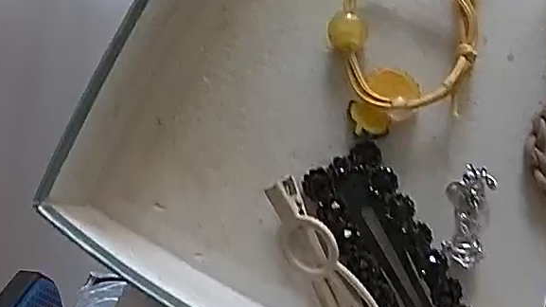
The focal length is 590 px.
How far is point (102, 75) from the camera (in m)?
0.17
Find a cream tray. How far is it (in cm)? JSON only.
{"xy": [220, 92], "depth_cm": 19.7}
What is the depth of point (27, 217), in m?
0.77
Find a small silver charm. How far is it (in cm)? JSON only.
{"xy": [466, 195], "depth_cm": 18.4}
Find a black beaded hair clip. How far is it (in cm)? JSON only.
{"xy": [356, 195], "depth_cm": 18.5}
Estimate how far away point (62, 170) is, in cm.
16.6
